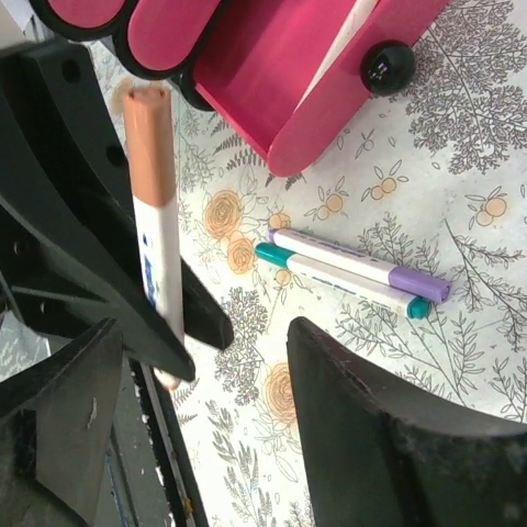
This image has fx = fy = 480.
Does reaching the teal-capped marker located at (x=358, y=286) mean moving the hand left or right?
Answer:
right
closest to fingertips? the pink tray located at (x=268, y=41) / the black ball located at (x=388, y=68)
Answer:
the black ball
Along the approach vector, what's the offset from the TCP to the teal-capped marker located at (x=358, y=286), in centimetres? No need to be exact.
Answer:
9 cm
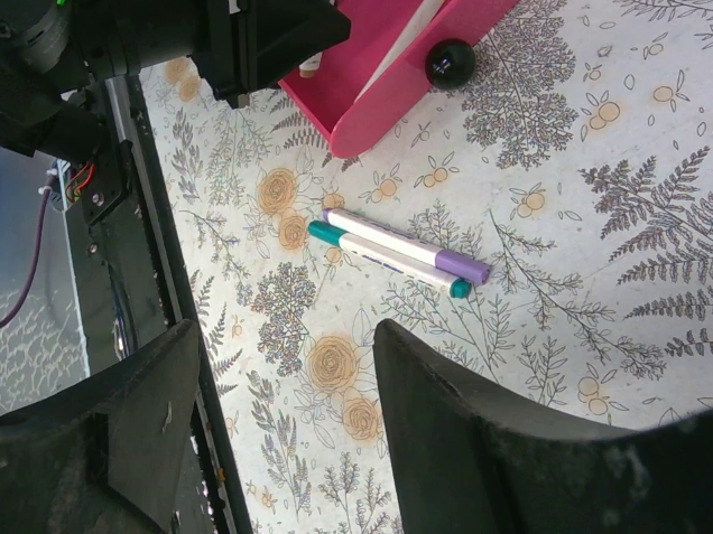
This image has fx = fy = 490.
Does reaching the teal-capped marker located at (x=420, y=271) mean moving the hand left or right?
Answer:
right
Along the approach vector, what's the offset from the TCP to the black ball located at (x=450, y=61), in centimetres? No need to be exact.
Answer:
20 cm
